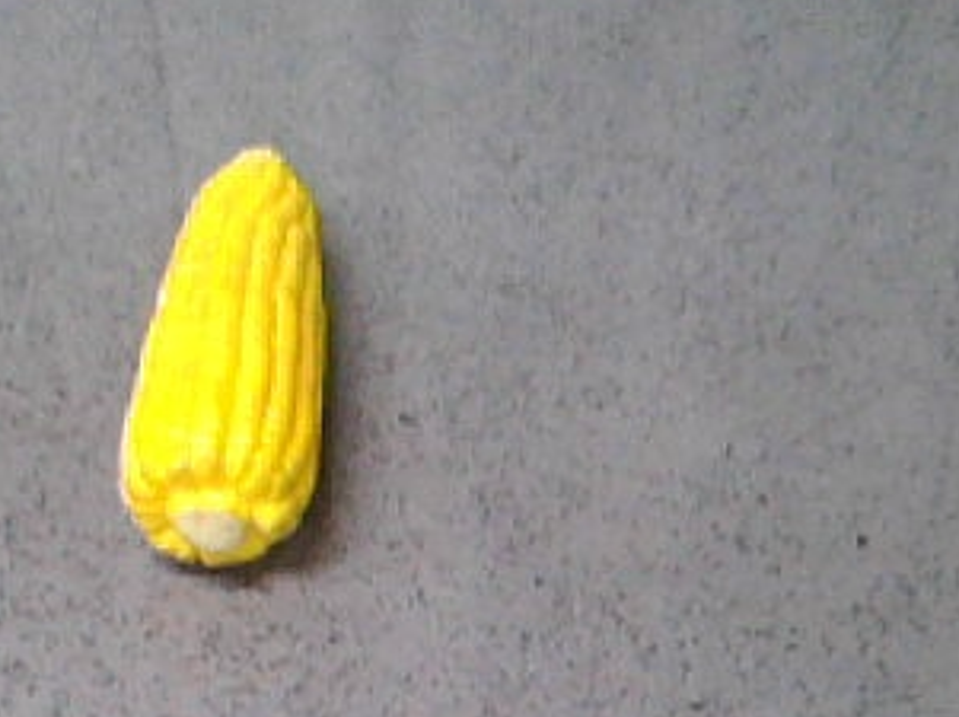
Can you estimate how wide the corn seen at [224, 406] actually is?
1: 3 inches 2: 2 inches 3: 6 inches
2: 2 inches
Please tell me the depth of the corn seen at [224, 406] as seen from the camera.
1: 9 inches 2: 16 inches
2: 16 inches
